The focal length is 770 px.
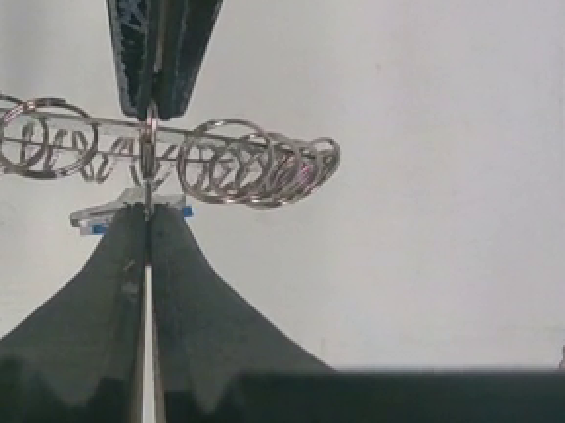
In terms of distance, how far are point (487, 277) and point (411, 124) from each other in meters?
0.110

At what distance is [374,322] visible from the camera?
0.483m

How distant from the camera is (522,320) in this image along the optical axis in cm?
53.0

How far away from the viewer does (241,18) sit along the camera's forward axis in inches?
17.25

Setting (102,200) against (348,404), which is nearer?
(348,404)

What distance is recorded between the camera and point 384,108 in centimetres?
48.1

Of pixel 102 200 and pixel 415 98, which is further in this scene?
pixel 415 98

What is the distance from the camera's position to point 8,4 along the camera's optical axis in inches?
14.96

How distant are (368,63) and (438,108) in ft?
0.185

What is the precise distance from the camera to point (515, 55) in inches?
20.55

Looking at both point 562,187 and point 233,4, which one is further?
point 562,187

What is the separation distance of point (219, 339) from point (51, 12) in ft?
1.140

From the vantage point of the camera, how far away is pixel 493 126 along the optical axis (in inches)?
20.31

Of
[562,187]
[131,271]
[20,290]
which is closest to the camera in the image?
[131,271]

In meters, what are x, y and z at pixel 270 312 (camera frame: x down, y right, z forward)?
(0.057, -0.008, 0.453)

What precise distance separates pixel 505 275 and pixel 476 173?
6.8cm

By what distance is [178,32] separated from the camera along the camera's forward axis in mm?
131

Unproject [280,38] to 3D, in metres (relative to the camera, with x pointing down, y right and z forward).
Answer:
(-0.102, -0.001, 0.449)

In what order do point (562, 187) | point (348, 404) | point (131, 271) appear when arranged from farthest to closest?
point (562, 187) → point (131, 271) → point (348, 404)

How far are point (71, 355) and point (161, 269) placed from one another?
0.031m

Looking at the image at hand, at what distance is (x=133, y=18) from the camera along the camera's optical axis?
12.8 centimetres

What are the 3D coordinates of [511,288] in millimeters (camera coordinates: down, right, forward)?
(48, 144, 526)

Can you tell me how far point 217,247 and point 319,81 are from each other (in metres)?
0.117
